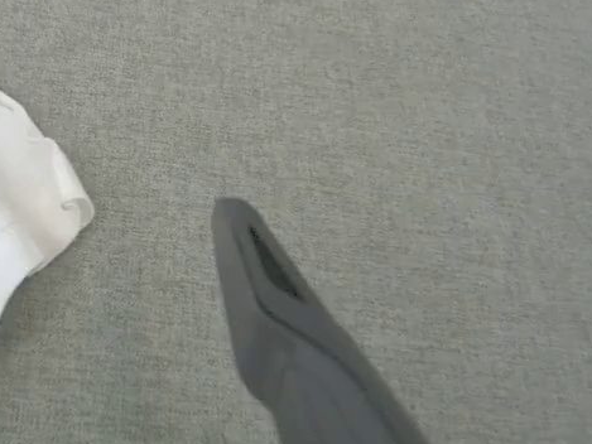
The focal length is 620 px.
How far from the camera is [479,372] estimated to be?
21.3 centimetres

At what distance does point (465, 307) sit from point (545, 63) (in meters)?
0.123

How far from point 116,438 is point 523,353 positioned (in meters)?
0.126

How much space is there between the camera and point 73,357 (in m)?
0.165

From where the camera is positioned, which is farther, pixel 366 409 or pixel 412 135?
pixel 412 135

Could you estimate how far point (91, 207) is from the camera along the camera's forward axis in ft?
0.582

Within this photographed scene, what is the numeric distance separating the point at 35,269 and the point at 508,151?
0.174 metres

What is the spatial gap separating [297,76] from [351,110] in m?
0.022

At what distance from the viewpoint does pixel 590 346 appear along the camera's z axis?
0.234 m

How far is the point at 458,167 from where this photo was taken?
24.3cm

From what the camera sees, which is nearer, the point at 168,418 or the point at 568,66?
the point at 168,418

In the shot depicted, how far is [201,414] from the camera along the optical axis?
0.174m

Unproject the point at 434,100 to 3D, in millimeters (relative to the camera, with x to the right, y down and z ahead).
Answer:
(49, -46, 253)

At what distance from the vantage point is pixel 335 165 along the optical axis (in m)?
0.222

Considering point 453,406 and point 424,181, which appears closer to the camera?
point 453,406

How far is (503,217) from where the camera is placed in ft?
0.790

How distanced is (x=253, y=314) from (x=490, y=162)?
17.8 cm

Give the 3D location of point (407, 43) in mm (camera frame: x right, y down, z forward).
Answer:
(42, -70, 262)

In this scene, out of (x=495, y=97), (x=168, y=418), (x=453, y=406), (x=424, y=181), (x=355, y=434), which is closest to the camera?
(x=355, y=434)

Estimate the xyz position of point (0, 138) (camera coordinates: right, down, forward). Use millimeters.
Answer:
(-86, -23, 170)

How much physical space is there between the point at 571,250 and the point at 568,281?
0.012 m

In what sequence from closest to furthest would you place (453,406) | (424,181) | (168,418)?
1. (168,418)
2. (453,406)
3. (424,181)

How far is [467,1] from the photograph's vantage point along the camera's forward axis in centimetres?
29.0
